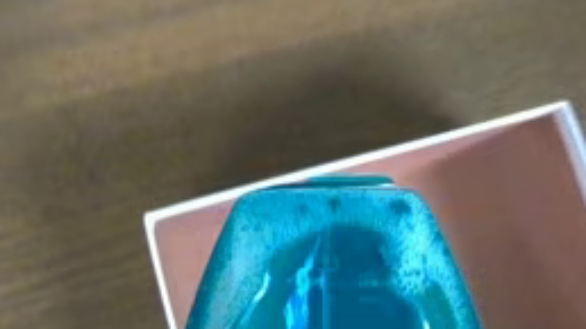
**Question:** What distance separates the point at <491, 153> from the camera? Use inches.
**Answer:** About 15.3 in.

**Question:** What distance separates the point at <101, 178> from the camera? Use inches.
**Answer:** About 15.6 in.

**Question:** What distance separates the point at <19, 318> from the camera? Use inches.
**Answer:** About 14.8 in.

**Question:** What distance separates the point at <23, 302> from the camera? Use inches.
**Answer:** About 14.9 in.

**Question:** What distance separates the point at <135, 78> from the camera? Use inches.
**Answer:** About 16.1 in.

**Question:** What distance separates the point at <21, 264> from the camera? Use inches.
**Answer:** About 15.1 in.

